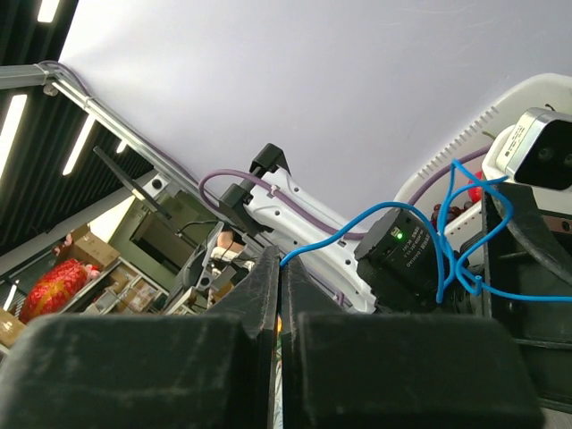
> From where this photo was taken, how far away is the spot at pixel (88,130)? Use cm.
316.6 centimetres.
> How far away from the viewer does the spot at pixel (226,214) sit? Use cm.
42.1 centimetres.
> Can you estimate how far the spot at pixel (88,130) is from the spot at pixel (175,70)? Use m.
2.916 metres.
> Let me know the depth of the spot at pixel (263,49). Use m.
0.692 metres.
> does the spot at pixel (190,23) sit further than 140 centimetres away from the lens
No.
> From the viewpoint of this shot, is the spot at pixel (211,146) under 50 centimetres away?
No.
